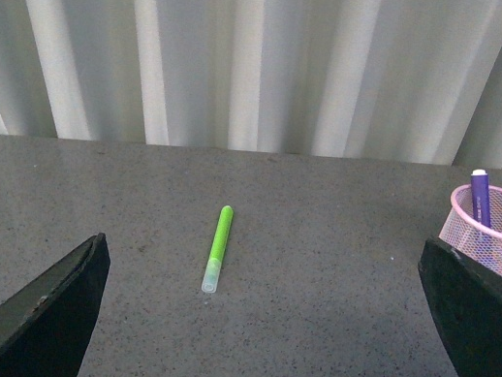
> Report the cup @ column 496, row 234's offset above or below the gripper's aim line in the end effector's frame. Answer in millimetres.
163 mm down
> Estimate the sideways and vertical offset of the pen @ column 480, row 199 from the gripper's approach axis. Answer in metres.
0.264 m to the right, 0.163 m down
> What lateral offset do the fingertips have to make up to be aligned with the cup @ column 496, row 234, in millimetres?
247 mm to the right
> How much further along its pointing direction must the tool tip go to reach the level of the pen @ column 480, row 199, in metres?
0.262 m
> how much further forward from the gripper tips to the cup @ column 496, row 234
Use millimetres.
205 mm
